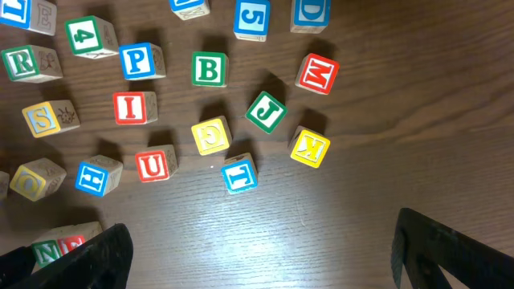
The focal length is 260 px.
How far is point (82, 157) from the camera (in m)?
0.290
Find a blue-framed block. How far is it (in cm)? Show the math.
Pixel: (246, 17)
Edge pixels: (234, 15), (269, 18)
Span in pixels = sqrt((269 - 234)^2 + (18 - 15)^2) = 35 px
Real span ≈ 3.1 cm
Depth = focal length * real span / span in pixels = 260 * 3.1 / 35 = 23.0 cm
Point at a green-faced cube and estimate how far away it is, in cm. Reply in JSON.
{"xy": [90, 31], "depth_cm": 23.5}
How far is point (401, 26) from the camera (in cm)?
25.6
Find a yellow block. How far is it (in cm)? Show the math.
Pixel: (309, 149)
Edge pixels: (304, 163), (316, 133)
Span in pixels = sqrt((316 - 304)^2 + (163 - 133)^2) = 32 px
Real span ≈ 3.1 cm
Depth = focal length * real span / span in pixels = 260 * 3.1 / 32 = 25.2 cm
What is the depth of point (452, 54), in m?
0.260
